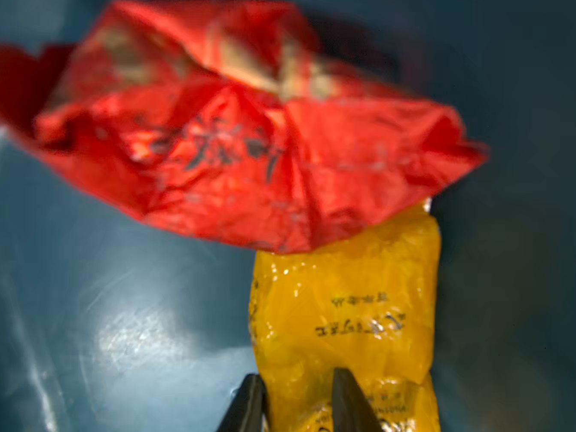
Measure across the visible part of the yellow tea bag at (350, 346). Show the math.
Actual size ≈ 5.5 cm
Opposite edges: (253, 348), (434, 345)
Size in pixels = √((434 - 253)² + (348 - 345)²) = 181 px
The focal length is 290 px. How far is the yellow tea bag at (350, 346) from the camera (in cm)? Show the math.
Depth = focal length · actual size / size in pixels = 290 · 5.5 / 181 = 8.8 cm
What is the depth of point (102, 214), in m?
0.09
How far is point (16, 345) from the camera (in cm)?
9.5
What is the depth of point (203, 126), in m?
0.06
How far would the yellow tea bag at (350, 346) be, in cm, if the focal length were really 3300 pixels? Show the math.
Depth = focal length · actual size / size in pixels = 3300 · 5.5 / 181 = 100.3 cm
